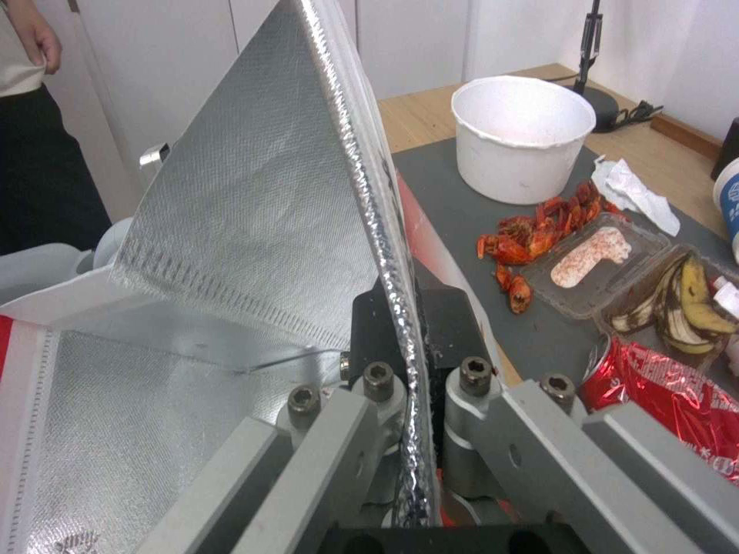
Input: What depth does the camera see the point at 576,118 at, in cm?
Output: About 58.6 cm
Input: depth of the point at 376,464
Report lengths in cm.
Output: About 9.0 cm
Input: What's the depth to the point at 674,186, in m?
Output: About 0.613 m
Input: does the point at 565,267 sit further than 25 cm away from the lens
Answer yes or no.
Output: Yes
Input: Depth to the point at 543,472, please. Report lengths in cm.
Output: About 7.1 cm
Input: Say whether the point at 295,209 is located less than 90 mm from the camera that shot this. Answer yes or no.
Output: No
